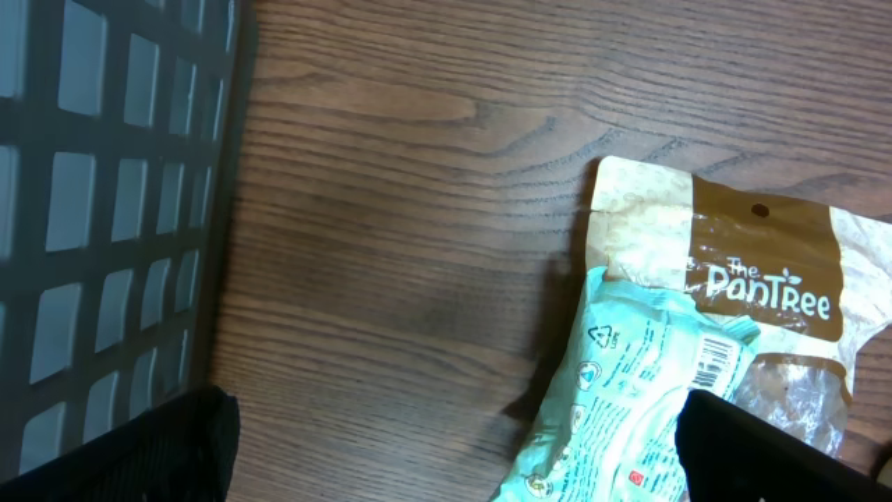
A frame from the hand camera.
Measuring the PanTree pouch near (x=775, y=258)'s sideways offset from the gripper along the camera's left-to-right axis, is it positive or negative?
Positive
Counting everything to the gripper's left as seen by the camera, is the PanTree pouch one of the things counted?
No
Would the PanTree pouch have a bigger row number than the teal packet near (x=651, y=350) in an image array where row 0 is the top?
No
